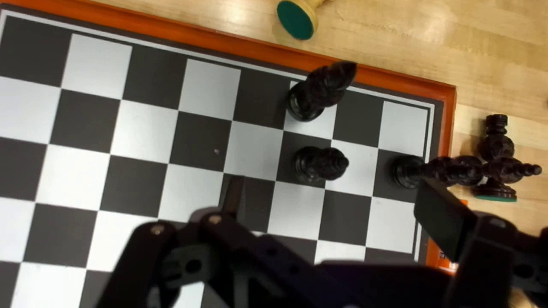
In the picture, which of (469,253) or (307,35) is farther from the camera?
(307,35)

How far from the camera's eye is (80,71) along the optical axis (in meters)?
0.22

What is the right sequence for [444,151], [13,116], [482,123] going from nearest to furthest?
1. [13,116]
2. [444,151]
3. [482,123]

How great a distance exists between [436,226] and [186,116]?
17.4cm

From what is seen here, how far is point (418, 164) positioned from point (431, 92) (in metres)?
0.08

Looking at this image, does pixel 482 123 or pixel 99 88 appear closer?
pixel 99 88

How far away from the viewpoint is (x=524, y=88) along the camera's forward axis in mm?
309

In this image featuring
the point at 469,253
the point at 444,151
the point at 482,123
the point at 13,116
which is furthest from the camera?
the point at 482,123

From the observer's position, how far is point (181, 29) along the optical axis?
238 mm

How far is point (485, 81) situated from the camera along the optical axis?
301 mm

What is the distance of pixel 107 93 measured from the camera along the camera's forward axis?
0.729 feet

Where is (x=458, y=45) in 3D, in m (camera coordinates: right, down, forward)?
(0.174, -0.103, 0.298)

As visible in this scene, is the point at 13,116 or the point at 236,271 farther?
the point at 13,116

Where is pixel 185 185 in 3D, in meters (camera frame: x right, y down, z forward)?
(-0.065, 0.023, 0.228)

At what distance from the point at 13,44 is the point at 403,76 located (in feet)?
0.96

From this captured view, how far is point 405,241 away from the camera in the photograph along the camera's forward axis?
9.97 inches

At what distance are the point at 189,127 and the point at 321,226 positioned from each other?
124mm

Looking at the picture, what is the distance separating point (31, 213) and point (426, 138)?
11.80 inches

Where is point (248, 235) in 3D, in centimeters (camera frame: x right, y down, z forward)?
(-0.9, 2.6, 10.0)

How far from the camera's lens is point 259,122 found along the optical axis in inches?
9.39

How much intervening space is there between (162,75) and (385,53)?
0.630ft

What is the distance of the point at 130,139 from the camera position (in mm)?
223

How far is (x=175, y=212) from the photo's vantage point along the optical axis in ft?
0.74
